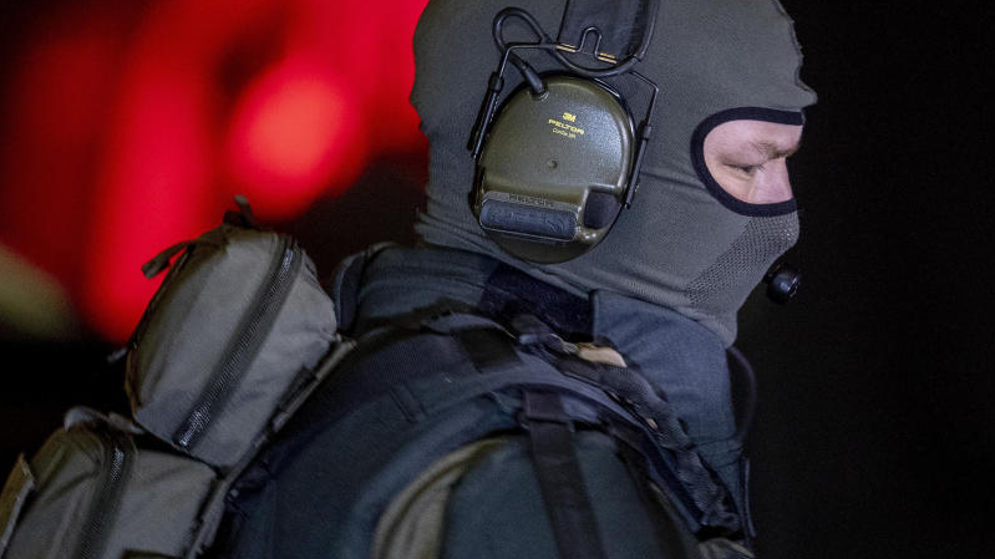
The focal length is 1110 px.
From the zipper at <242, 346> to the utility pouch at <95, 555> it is 12.1 centimeters.
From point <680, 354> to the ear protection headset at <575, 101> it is 16.3 centimeters.
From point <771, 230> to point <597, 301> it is 12.2 centimeters.
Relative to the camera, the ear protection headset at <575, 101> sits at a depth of 62.1 centimeters.
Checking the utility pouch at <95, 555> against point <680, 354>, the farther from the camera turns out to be point <680, 354>.
